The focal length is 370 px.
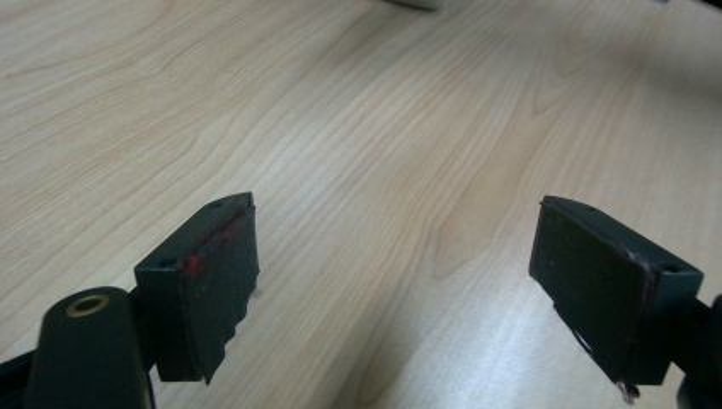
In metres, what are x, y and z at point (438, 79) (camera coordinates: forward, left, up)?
(0.226, -0.047, 0.077)

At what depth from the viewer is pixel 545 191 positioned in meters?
0.192

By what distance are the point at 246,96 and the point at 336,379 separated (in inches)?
5.79

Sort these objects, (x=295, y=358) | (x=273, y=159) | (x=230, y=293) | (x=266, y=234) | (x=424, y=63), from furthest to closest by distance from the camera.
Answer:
(x=424, y=63) → (x=273, y=159) → (x=266, y=234) → (x=295, y=358) → (x=230, y=293)

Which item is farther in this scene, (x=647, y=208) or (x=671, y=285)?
(x=647, y=208)

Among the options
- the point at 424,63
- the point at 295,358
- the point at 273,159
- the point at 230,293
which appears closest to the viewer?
the point at 230,293

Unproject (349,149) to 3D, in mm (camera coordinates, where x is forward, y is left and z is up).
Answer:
(188, 6, 28)

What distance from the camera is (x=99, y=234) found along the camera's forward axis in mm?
149

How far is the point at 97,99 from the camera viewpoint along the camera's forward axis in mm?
183

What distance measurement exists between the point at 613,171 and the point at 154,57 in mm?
264

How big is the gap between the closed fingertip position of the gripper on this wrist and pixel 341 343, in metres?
0.055

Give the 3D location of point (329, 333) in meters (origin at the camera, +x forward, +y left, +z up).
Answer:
(0.141, 0.012, -0.049)

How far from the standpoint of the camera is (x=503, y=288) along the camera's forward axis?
16.0 centimetres

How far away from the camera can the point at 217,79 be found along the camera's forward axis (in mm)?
201

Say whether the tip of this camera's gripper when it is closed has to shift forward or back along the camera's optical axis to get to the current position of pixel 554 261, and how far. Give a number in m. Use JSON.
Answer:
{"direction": "back", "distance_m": 0.027}

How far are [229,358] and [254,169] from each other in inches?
3.29

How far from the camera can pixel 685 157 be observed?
0.219 metres

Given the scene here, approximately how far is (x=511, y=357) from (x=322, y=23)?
0.715ft

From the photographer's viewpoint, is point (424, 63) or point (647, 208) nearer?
point (647, 208)

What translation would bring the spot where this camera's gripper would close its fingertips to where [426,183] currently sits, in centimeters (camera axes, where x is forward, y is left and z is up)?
(7.0, -2.3, 1.8)

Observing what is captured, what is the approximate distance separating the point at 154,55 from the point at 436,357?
21.2 centimetres

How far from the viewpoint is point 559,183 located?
0.196 m

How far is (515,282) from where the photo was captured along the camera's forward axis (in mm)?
163

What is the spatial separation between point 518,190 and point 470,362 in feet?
0.300

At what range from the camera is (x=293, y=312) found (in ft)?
0.470

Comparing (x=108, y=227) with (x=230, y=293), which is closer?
(x=230, y=293)

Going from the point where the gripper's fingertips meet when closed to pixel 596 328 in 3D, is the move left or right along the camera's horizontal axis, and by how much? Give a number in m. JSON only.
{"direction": "right", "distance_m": 0.038}
